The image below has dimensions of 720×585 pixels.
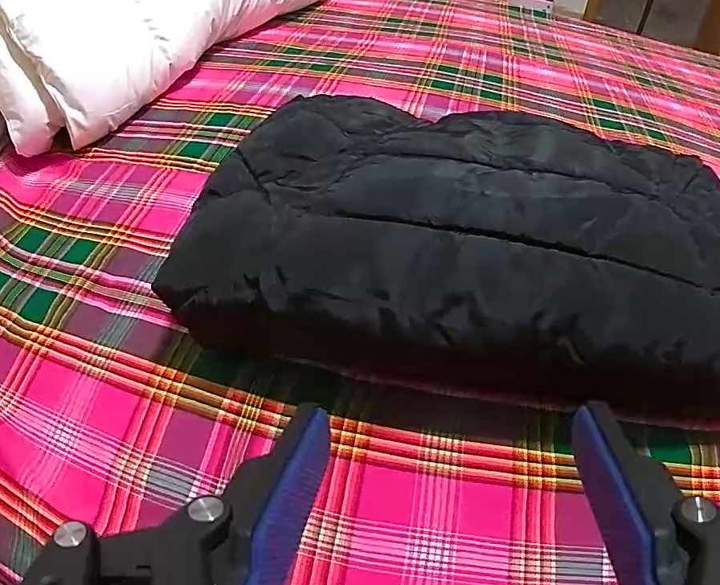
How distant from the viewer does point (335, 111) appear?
1.375 ft

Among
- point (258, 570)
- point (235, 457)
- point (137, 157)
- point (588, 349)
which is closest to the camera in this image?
point (258, 570)

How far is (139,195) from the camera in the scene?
19.51 inches

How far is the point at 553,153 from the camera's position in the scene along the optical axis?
1.189 feet

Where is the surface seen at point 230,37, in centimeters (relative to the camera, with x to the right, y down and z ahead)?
(-25.7, -46.1, 80.5)

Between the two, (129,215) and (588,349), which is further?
(129,215)

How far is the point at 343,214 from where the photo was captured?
0.320m

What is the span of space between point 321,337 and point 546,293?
0.460 feet

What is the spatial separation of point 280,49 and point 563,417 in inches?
29.71

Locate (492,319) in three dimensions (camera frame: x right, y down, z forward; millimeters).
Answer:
(77, 16, 282)

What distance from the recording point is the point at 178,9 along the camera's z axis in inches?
24.34

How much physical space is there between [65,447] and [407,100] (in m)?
0.595

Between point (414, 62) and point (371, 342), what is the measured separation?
63.4cm

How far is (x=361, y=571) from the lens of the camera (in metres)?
0.261

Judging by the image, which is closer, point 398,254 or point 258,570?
point 258,570

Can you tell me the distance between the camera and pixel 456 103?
66.4cm

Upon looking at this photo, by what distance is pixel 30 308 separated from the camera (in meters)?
0.382

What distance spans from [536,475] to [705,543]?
267mm

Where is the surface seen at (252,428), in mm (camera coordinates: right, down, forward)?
(-75, 92, 325)

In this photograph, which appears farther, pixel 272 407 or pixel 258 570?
pixel 272 407

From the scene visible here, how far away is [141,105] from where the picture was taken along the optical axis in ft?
2.006

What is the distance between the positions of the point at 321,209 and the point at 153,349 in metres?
0.174

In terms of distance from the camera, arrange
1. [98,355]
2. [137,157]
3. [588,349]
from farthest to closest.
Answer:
[137,157] > [98,355] > [588,349]
